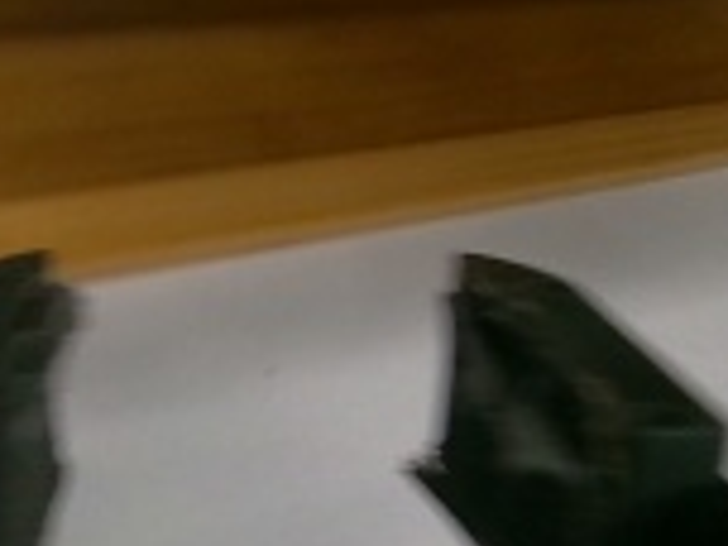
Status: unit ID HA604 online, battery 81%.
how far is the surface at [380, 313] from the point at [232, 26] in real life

~9.9 cm

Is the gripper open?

Yes, its jaws are apart.

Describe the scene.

Two dark gripper jaws are seen in front of a plain white or light grey surface. A brown wooden board or edge runs across the top of the view, and the picture is blurry.

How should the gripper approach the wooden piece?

Slowly, to avoid bumping its edge.

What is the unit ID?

The unit ID is HA604.

